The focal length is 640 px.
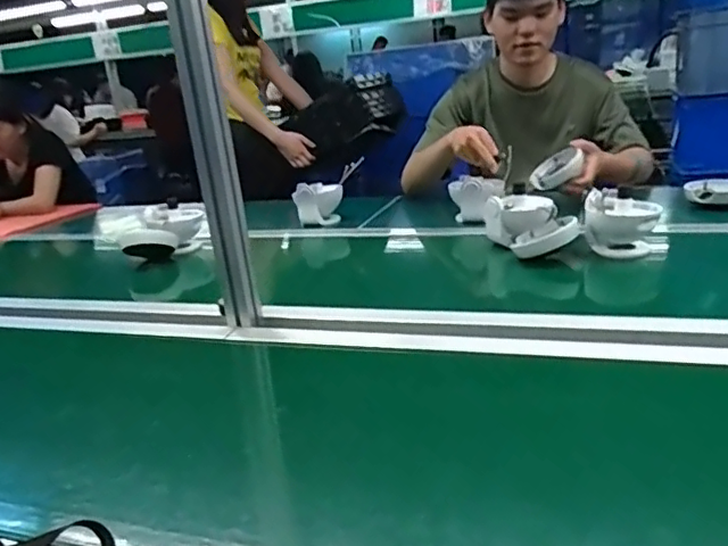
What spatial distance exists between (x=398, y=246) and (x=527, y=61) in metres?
0.538

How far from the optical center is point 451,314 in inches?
36.66

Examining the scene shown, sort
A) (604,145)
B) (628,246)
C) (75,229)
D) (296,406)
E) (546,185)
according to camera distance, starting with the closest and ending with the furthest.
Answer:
(296,406), (628,246), (546,185), (604,145), (75,229)

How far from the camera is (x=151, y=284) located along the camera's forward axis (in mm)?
1340

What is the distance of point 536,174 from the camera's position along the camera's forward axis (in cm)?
138.4

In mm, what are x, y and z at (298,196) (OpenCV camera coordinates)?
(-146, -172, 1427)

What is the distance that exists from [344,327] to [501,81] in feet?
3.186

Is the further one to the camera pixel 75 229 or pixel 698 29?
pixel 698 29

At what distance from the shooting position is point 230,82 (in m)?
2.082

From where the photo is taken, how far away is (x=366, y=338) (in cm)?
88.1

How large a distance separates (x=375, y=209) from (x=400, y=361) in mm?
806

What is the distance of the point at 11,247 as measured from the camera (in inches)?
72.73

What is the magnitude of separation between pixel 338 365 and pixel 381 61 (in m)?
1.940

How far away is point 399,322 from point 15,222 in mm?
1554

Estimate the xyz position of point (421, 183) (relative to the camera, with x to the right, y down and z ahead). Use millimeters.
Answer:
(145, -226, 1616)

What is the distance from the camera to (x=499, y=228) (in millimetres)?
1153

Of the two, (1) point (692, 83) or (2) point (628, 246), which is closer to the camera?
(2) point (628, 246)

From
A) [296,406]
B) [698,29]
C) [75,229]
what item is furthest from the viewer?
[698,29]

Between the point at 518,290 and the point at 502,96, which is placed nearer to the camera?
the point at 518,290

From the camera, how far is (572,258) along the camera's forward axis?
3.966 feet

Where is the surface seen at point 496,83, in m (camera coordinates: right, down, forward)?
(0.337, -0.482, 1.626)

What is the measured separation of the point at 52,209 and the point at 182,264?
85.6 centimetres

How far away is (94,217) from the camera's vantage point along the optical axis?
5.733ft
